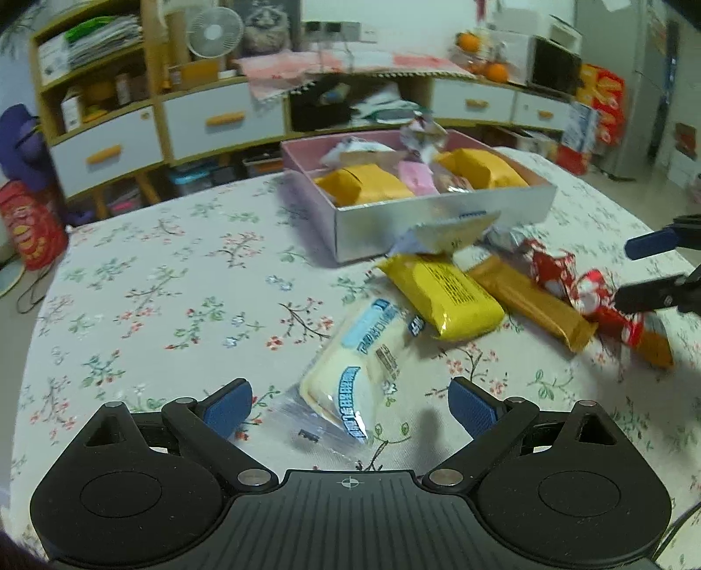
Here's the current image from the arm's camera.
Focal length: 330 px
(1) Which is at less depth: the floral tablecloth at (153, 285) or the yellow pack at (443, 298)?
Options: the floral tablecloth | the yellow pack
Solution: the yellow pack
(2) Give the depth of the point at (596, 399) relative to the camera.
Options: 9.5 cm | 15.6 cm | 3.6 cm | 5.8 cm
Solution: 15.6 cm
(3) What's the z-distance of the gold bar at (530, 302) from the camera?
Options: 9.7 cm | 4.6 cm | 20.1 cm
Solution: 20.1 cm
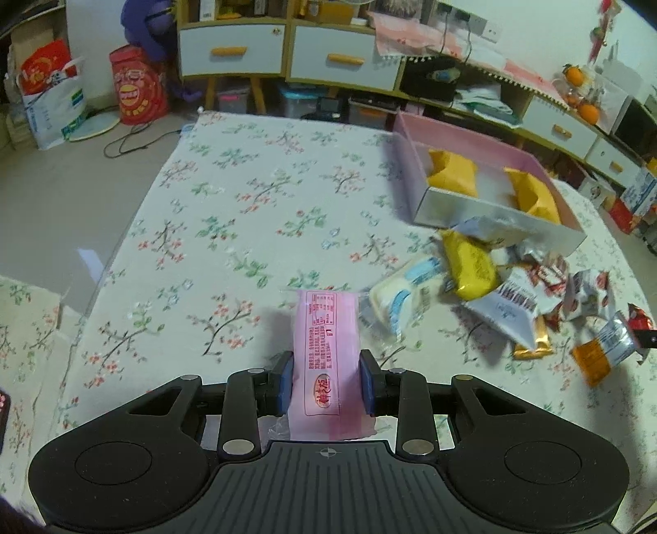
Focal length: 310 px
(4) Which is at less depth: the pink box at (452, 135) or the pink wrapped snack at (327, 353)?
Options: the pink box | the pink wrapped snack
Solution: the pink wrapped snack
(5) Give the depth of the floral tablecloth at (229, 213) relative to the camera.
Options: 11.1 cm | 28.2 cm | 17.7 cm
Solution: 28.2 cm
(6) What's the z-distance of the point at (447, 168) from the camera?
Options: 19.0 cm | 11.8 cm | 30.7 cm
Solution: 30.7 cm
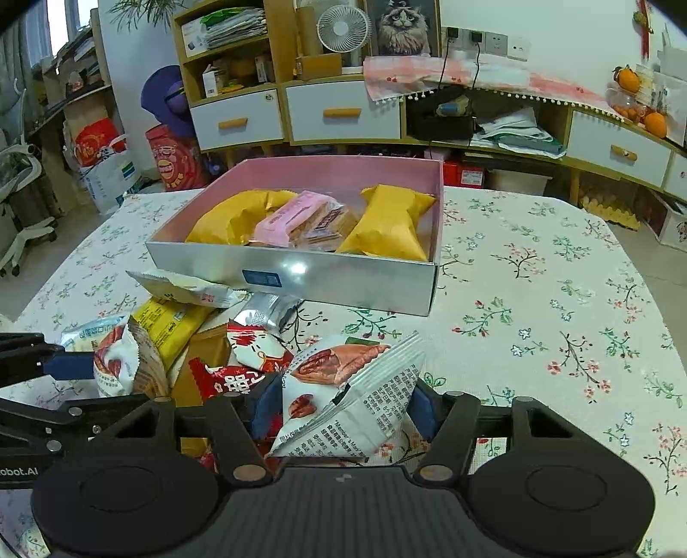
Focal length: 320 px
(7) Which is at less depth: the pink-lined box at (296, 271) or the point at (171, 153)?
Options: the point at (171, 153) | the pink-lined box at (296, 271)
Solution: the pink-lined box at (296, 271)
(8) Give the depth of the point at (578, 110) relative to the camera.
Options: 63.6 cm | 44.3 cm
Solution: 63.6 cm
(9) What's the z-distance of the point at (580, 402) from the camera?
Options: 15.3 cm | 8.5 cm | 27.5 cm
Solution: 15.3 cm
